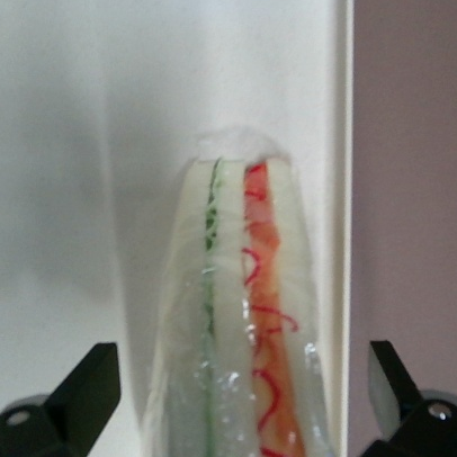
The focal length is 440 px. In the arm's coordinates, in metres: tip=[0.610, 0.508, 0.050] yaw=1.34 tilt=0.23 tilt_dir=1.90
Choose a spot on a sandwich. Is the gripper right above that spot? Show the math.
Sandwich: pixel (242, 321)
Going straight down, the gripper lands at: (247, 346)
Offset right in the picture ≈ -0.004 m
Offset up in the picture ≈ 0.013 m
Picture right, in the arm's axes = (cos(yaw), sin(yaw)) = (cos(1.34), sin(1.34)) = (0.229, 0.973)
Picture up, in the arm's axes = (-sin(yaw), cos(yaw)) = (-0.973, 0.229)
Move = offset right × picture right + offset up × picture up = -0.004 × (0.229, 0.973) + 0.013 × (-0.973, 0.229) = (-0.014, -0.001) m
New position = tip + move = (0.610, 0.508) + (-0.014, -0.001) = (0.596, 0.507) m
Length of the move = √((-0.014)² + (-0.001)²) = 0.014 m
Lined up (within 0.02 m)? 0.014 < 0.02, so yes
